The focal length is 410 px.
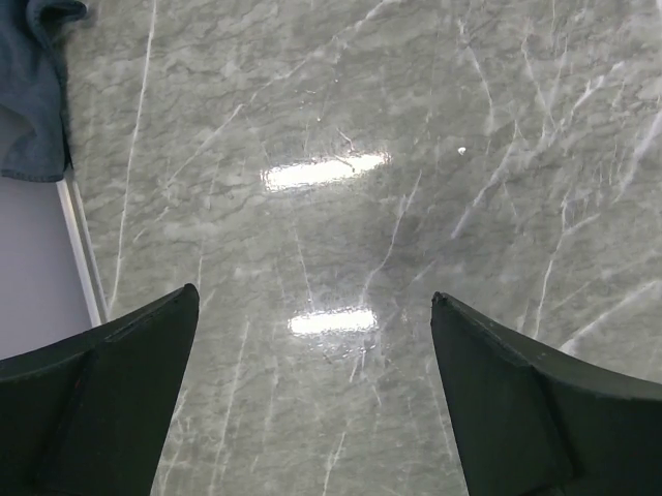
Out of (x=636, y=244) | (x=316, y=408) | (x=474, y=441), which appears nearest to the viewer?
(x=474, y=441)

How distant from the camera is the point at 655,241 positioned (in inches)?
11.81

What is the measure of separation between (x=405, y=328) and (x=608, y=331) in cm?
15.8

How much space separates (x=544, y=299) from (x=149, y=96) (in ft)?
1.173

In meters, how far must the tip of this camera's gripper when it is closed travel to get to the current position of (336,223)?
0.183

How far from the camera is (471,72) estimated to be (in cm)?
29.6

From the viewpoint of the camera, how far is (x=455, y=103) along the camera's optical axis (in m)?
0.301

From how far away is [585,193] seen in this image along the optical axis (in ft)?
0.986

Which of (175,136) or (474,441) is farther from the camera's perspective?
(175,136)

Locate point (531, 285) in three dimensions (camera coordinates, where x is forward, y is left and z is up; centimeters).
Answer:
(31.7, -15.9, -2.8)

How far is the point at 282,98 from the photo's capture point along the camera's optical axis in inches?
12.44

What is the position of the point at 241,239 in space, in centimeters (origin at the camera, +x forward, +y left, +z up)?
(34.0, 7.4, 1.0)

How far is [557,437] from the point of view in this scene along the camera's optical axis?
67mm

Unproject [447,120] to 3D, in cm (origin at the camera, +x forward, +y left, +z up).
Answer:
(30.4, -8.9, 9.8)

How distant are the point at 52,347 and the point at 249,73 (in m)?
0.277

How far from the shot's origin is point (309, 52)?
0.308 metres

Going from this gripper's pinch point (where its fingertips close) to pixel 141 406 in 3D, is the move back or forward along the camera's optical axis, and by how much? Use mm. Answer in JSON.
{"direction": "back", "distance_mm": 43}

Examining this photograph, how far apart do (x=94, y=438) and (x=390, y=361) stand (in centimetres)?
28.1

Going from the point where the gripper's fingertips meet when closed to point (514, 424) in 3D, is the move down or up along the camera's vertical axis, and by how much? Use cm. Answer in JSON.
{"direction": "down", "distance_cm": 1.8}

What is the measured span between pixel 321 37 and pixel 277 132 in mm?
78

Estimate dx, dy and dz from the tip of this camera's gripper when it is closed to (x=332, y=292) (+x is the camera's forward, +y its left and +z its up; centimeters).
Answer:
(18.9, -0.8, -1.8)

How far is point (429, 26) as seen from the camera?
0.294 m

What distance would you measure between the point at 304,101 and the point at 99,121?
6.93 inches

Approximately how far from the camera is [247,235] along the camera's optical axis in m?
0.339

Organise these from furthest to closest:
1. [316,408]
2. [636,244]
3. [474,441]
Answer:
[316,408] → [636,244] → [474,441]

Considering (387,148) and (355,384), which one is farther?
(355,384)
